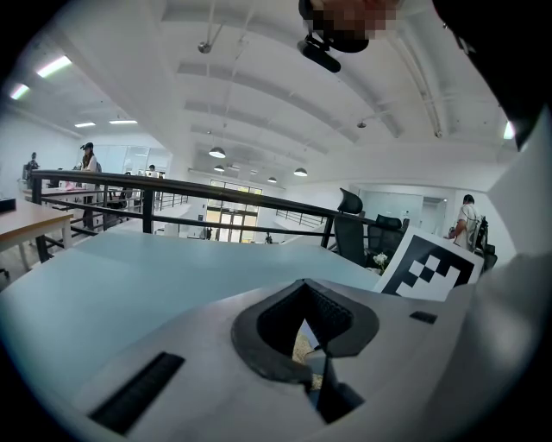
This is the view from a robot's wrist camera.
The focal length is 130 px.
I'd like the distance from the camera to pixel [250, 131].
4.56 m
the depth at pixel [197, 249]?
0.48 m
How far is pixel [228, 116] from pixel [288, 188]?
5.14 m
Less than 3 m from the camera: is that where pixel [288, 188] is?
no
